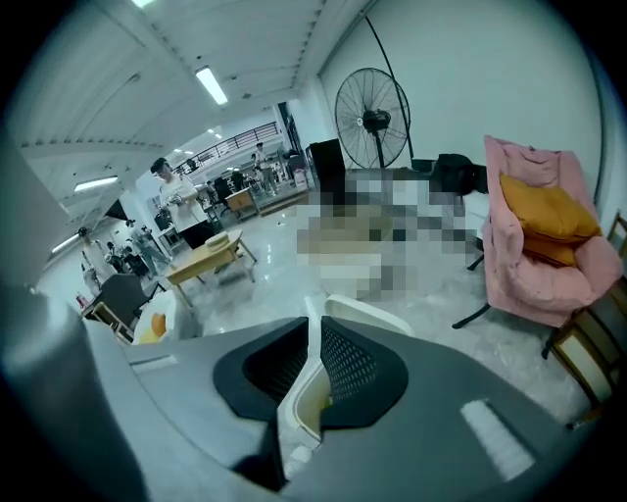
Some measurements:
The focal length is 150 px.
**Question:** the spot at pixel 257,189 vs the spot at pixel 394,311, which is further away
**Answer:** the spot at pixel 257,189

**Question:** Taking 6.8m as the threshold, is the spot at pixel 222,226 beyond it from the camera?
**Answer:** no

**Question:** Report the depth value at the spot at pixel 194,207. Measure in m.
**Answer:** around 1.56m

